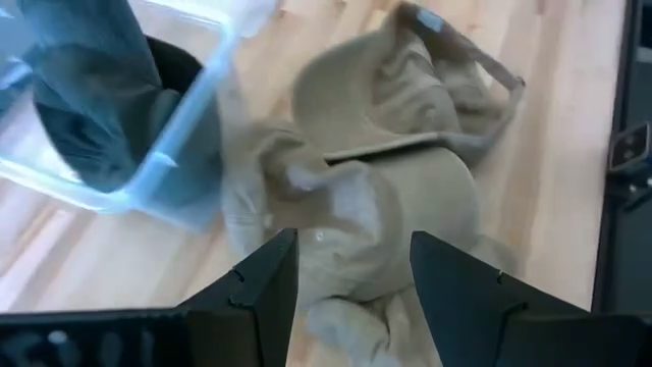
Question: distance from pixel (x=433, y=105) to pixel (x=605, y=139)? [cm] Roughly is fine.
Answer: 25

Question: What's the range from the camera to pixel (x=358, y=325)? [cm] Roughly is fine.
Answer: 29

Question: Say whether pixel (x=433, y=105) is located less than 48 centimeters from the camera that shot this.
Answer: Yes

